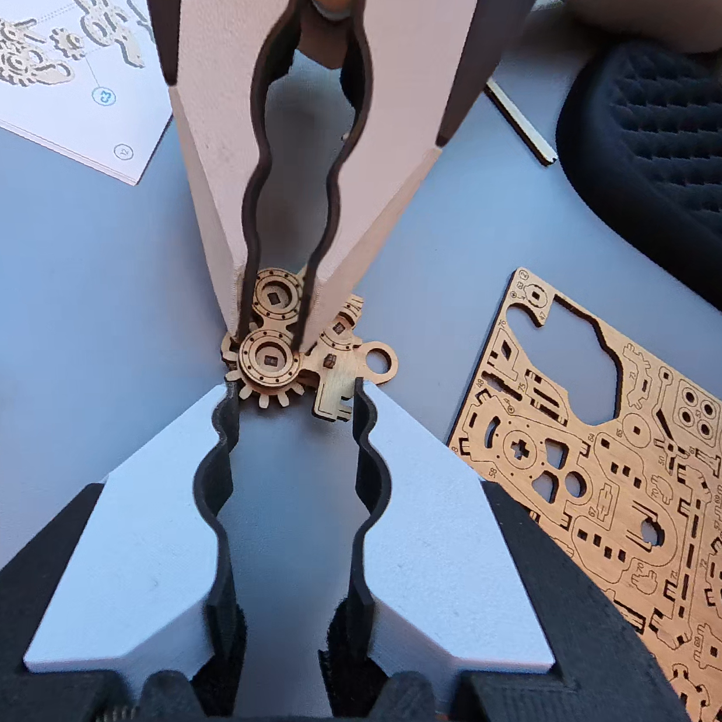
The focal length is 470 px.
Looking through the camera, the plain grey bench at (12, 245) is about 142mm away.
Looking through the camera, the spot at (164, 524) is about 77mm away.
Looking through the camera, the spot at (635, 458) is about 210mm away.
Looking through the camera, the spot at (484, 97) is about 264mm away.
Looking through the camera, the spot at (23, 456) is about 119mm away.
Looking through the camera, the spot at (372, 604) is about 66mm away.
